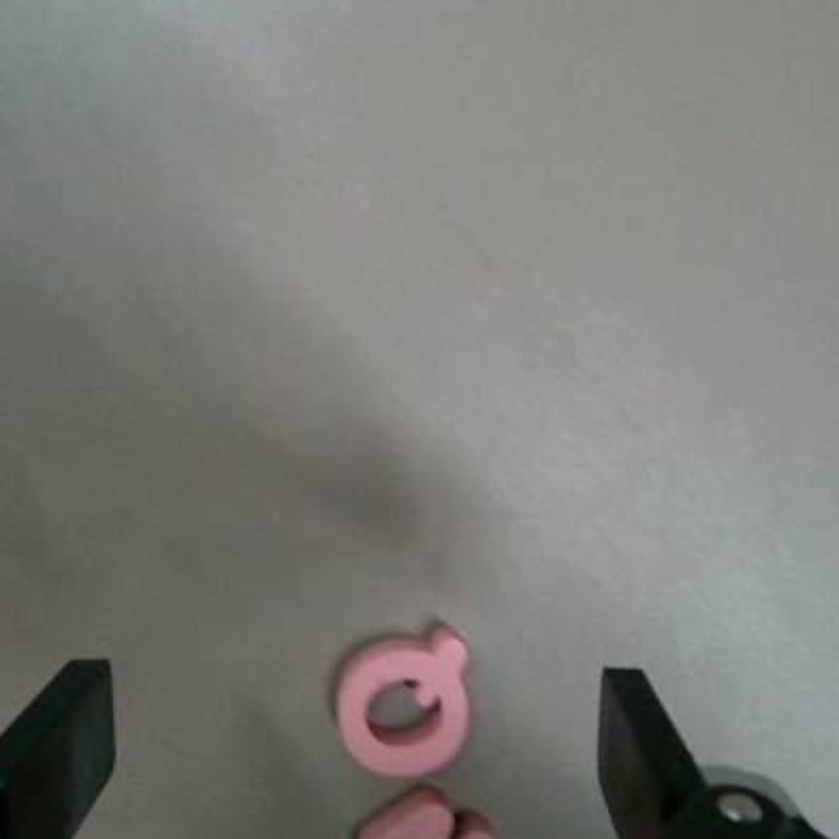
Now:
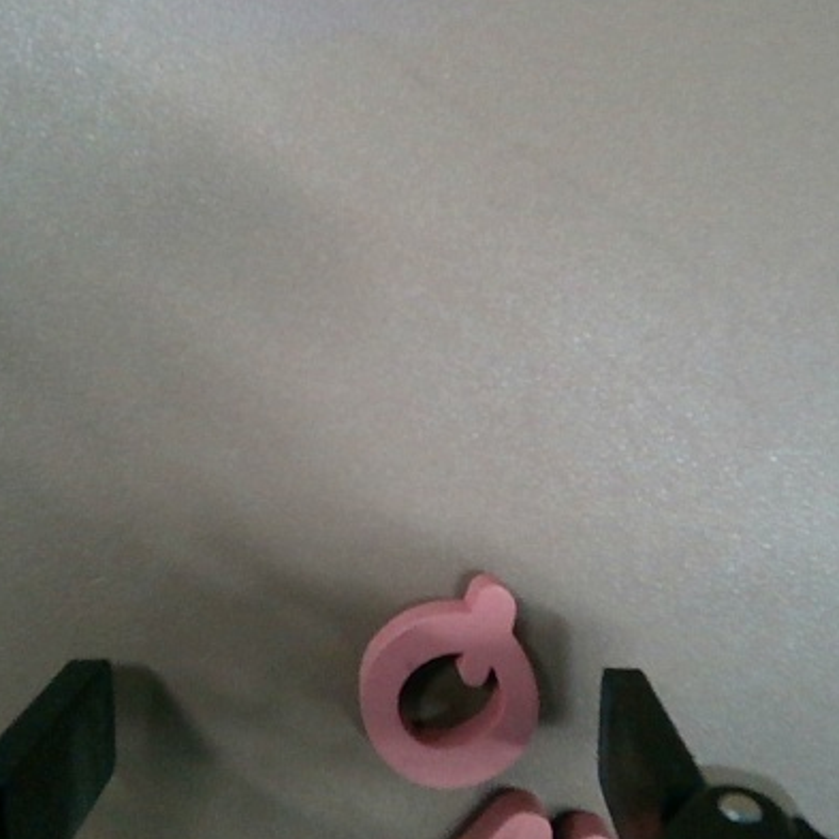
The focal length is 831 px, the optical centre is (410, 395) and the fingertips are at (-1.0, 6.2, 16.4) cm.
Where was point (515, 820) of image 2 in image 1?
[426, 809]
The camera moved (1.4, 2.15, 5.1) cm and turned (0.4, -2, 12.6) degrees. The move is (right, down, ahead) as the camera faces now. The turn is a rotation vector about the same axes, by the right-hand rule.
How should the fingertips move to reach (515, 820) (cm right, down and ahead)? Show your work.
Same point in image 1: (426, 809)
Lens distortion: small
With the camera's turn undone = (426, 809) rotated by (-0.4, 2, -12.6) degrees = (546, 801)
Disparity in x = 546 - 515 = 31 px
Pixels from centre = 546 - 410 = 136 px
Depth = (focal length * move right - pixels from centre * move ahead) / disparity = (831 * 1.4 - 136 * 5.1) / 31 = (1163.4 - 693.6) / 31 = 469.8 / 31 = 15.2 cm
Right of the camera = (x - centre x) * depth / focal length = (515 - 410) * 15.2 / 831 = 1.9 cm
Down from the camera = (y - centre y) * depth / focal length = (820 - 395) * 15.2 / 831 = 7.8 cm
Offset = (right, down, depth) - fingertips = (1.9, 7.8, 15.2) - (-1.0, 6.2, 16.4) = (2.9, 1.6, -1.2) cm
Would closing now pinch that exact spot? maybe
